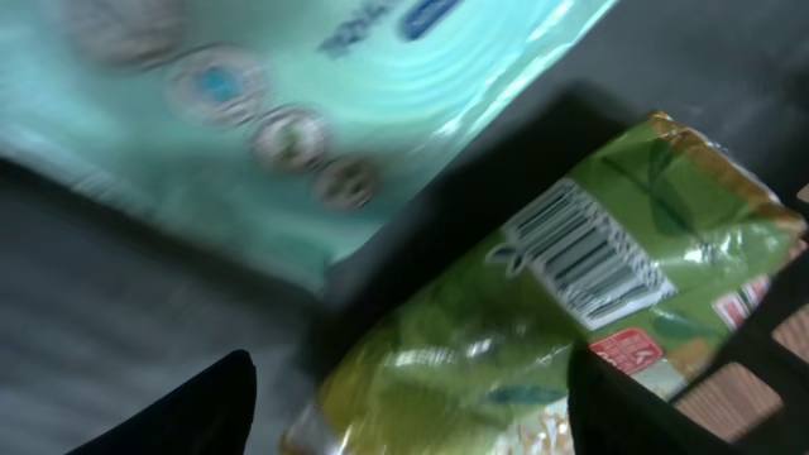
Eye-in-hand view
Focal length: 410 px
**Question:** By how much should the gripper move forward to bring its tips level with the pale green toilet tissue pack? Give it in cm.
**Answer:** About 3cm, forward only.

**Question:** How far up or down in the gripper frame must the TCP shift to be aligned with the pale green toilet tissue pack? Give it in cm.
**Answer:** A correction of 6cm up.

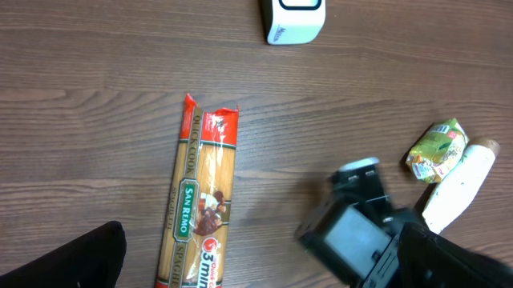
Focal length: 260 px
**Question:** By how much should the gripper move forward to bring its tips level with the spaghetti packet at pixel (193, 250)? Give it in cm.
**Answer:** About 16cm, forward only.

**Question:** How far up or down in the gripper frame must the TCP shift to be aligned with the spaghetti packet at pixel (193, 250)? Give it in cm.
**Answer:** A correction of 19cm down.

